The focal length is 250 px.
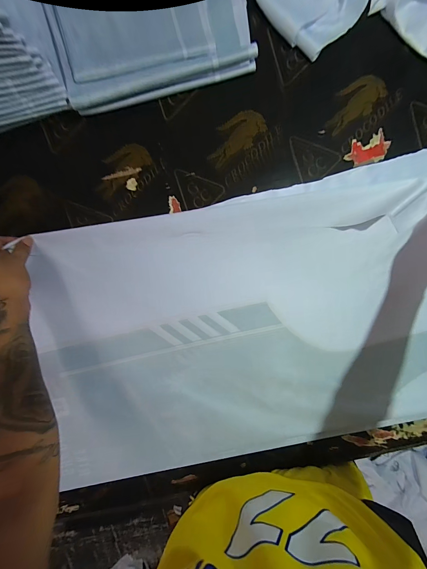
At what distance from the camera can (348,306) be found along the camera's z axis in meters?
0.432

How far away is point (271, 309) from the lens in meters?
0.436

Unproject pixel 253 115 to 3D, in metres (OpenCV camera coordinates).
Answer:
(0.063, -0.262, 0.452)

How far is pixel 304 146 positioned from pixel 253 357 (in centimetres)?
36.4

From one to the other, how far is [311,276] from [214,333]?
0.192 m

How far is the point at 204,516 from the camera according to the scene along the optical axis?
267 mm

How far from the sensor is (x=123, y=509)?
1.412 ft

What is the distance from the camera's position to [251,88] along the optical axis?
0.453 metres

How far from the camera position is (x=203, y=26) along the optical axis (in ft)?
1.454

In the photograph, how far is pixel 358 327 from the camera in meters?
0.430

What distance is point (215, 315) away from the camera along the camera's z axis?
439mm

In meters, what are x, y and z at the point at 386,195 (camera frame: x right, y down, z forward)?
(0.262, -0.125, 0.412)

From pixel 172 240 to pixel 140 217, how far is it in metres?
0.069

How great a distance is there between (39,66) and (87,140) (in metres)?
0.094

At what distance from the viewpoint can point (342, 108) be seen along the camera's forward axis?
46.2 cm

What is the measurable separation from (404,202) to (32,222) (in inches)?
22.98

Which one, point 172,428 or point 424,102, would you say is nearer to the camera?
point 172,428

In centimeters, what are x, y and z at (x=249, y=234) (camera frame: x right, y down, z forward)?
(6.0, -7.5, 43.2)

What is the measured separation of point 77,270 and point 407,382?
614mm
